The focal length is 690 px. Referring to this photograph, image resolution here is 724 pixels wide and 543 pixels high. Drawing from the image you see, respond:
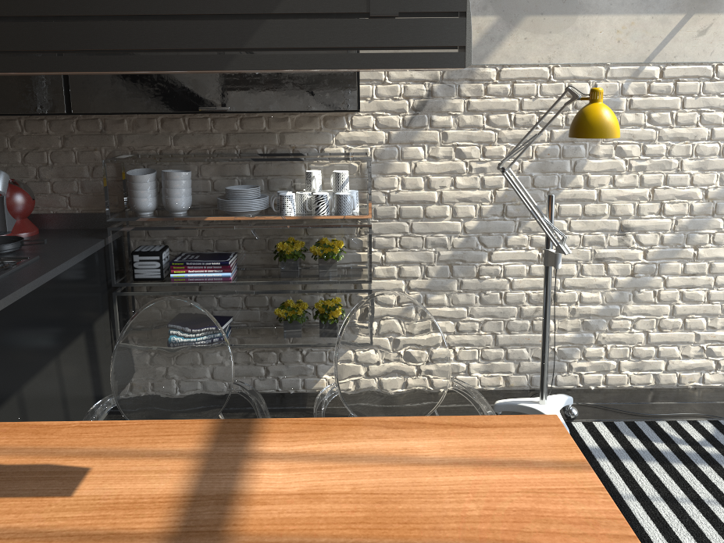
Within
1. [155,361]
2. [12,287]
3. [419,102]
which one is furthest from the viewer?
[419,102]

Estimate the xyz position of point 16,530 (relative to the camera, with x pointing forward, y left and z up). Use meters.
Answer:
(1.41, 0.69, -0.52)

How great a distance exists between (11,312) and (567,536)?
194 cm

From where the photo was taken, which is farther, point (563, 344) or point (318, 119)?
point (563, 344)

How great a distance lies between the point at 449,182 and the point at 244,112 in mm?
1115

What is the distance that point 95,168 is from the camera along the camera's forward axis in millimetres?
3471

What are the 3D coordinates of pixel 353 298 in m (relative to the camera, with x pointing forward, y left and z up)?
(3.65, 0.05, -0.14)

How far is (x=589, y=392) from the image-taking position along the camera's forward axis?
12.4 feet

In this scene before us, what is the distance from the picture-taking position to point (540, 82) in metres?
3.42

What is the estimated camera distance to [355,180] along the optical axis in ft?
11.5

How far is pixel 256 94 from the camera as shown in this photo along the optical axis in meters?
3.03

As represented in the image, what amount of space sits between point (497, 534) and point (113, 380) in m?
1.28

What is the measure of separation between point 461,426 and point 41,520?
1002mm

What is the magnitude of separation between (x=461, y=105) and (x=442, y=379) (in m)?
1.69

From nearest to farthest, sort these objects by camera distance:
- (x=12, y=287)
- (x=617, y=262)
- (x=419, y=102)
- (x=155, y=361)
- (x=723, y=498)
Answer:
(x=155, y=361) → (x=12, y=287) → (x=723, y=498) → (x=419, y=102) → (x=617, y=262)

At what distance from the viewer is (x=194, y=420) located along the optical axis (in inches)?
73.5

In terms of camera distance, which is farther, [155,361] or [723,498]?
[723,498]

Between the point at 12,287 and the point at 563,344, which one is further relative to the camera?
the point at 563,344

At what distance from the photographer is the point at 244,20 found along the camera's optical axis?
44.2 inches

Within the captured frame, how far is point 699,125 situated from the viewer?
348 cm

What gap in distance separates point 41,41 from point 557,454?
4.63ft

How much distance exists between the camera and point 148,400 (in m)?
2.17

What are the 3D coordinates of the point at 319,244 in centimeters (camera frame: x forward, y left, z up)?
(342, 21, 13)
